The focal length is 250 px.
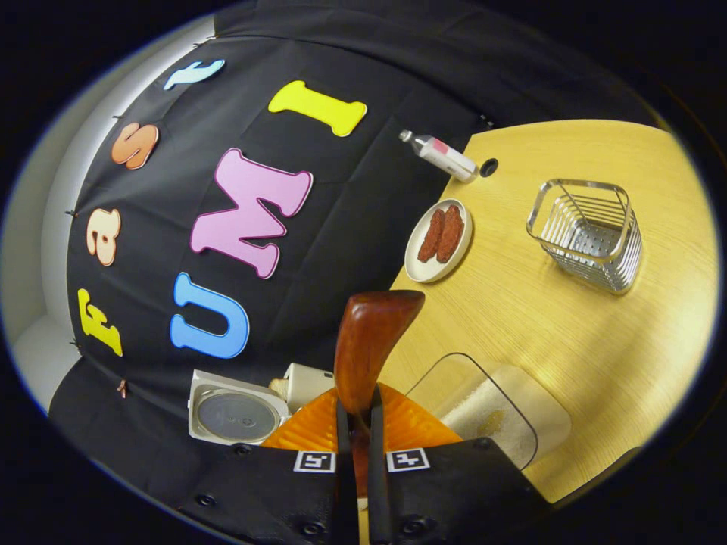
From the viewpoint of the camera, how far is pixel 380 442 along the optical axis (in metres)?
0.075

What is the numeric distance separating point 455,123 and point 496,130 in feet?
1.004

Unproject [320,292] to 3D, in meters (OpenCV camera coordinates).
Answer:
(-0.132, 0.070, 0.741)

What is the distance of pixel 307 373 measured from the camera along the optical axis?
26.93 inches

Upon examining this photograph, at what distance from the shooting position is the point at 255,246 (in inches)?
26.01

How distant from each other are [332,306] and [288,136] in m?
0.609

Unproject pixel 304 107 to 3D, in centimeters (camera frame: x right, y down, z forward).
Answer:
(-16.9, -55.4, 54.2)

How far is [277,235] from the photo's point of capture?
66.2 cm

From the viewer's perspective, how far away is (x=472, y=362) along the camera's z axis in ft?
0.944

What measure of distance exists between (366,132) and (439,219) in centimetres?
38.3

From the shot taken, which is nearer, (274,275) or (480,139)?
(480,139)

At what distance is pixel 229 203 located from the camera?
0.604 m

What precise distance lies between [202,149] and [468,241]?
777mm

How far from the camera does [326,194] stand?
2.119ft

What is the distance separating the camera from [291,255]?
688 mm

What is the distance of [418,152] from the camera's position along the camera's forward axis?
433 mm

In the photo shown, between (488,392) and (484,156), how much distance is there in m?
0.513

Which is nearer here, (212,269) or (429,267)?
(429,267)

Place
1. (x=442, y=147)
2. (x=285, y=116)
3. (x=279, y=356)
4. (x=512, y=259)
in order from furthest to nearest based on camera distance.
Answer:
1. (x=279, y=356)
2. (x=285, y=116)
3. (x=442, y=147)
4. (x=512, y=259)

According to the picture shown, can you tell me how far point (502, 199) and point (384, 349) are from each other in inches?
15.28

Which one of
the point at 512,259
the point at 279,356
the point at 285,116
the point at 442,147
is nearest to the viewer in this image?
the point at 512,259

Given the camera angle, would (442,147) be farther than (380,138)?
No

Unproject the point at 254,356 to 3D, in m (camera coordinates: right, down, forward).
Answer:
(-0.399, 0.352, 0.778)
